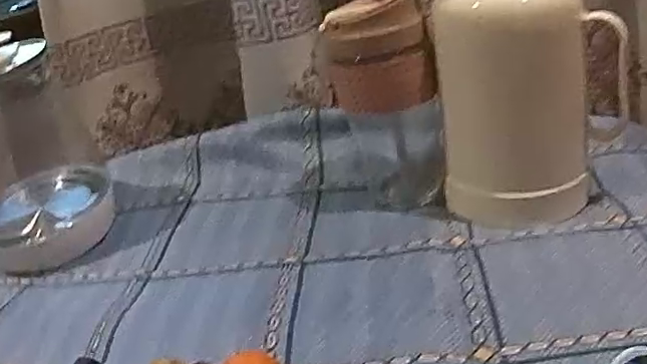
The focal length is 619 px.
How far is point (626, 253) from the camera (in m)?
0.402
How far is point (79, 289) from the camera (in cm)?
46.2
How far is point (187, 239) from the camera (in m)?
0.521
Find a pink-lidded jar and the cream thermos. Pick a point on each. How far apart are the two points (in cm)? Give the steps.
Pink-lidded jar: at (378, 62), depth ≈ 46.5 cm
Cream thermos: at (512, 65), depth ≈ 42.7 cm
Gap in the image plane ≈ 9.5 cm
Depth gap = 46.5 - 42.7 = 3.8 cm
Distance = √(gap in the image plane² + depth gap²) = √(9.5² + 3.8²) = 10.2 cm
